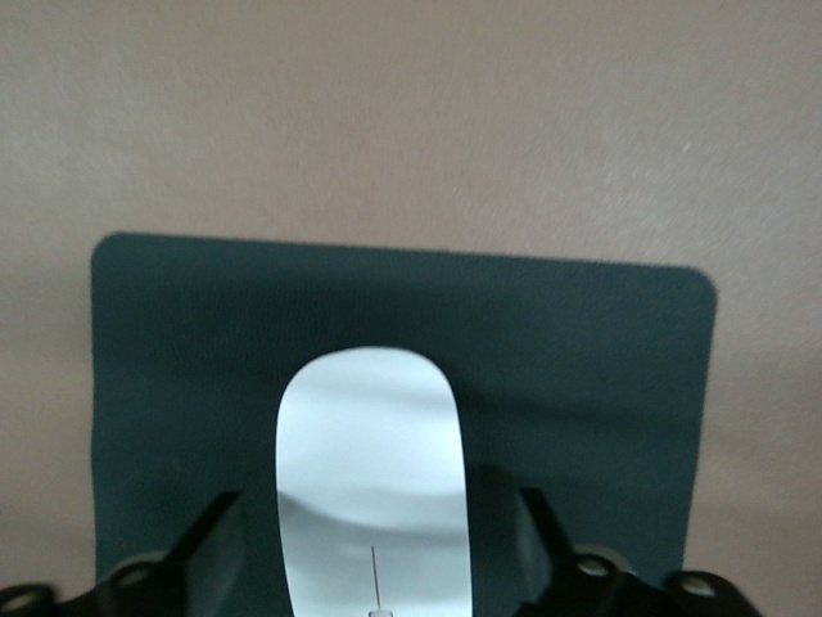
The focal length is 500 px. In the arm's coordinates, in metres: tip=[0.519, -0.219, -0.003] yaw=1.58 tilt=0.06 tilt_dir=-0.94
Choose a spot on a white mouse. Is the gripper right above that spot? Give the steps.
White mouse: at (373, 477)
Spot straight below the gripper: (383, 502)
Offset right in the picture ≈ -0.003 m
Offset up in the picture ≈ 0.010 m
Picture right, in the arm's axes = (cos(yaw), sin(yaw)) = (cos(1.58), sin(1.58)) = (-0.009, 1.000)
Picture up, in the arm's axes = (-sin(yaw), cos(yaw)) = (-1.000, -0.009)
Move = offset right × picture right + offset up × picture up = -0.003 × (-0.009, 1.000) + 0.010 × (-1.000, -0.009) = (-0.010, -0.003) m
Target = tip + move = (0.519, -0.219) + (-0.010, -0.003) = (0.509, -0.222) m
Distance to move = √((-0.010)² + (-0.003)²) = 0.010 m
Lined up (within 0.02 m)? 0.010 < 0.02, so yes
